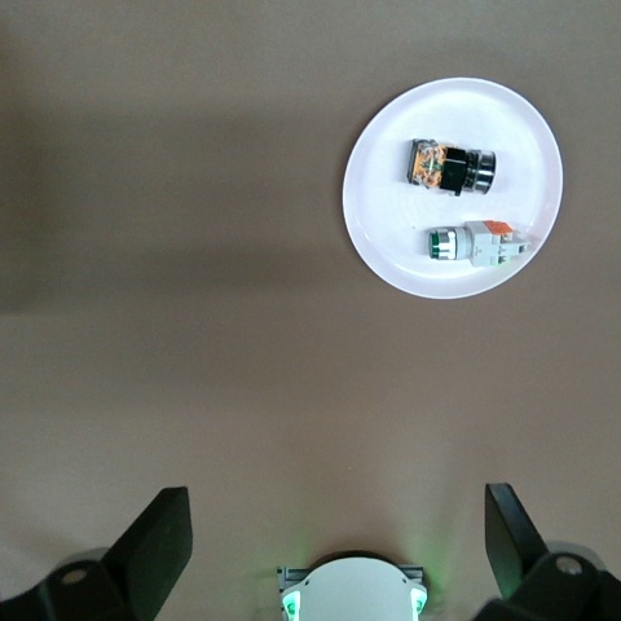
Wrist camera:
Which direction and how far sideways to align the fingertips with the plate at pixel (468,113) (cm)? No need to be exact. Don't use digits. Right nine centimetres
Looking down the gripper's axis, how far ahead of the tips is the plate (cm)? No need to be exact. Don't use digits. Twenty-five centimetres
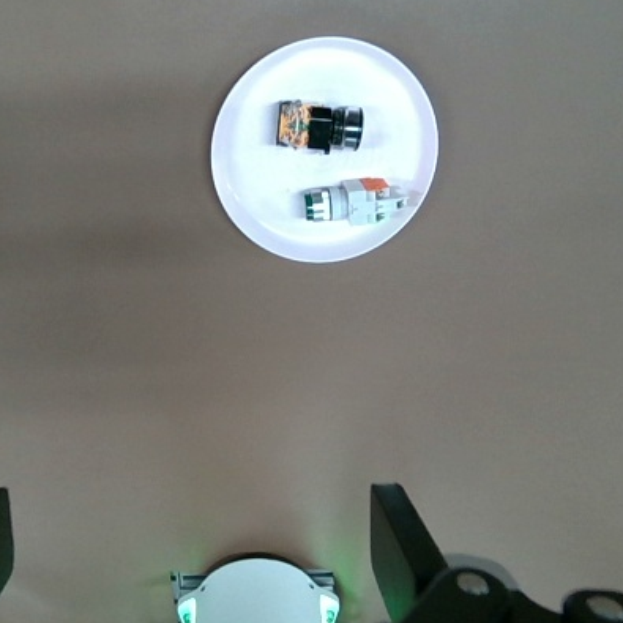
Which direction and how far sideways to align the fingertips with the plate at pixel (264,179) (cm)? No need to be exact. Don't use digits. Right four centimetres
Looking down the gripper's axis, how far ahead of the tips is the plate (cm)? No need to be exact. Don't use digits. Thirty-six centimetres
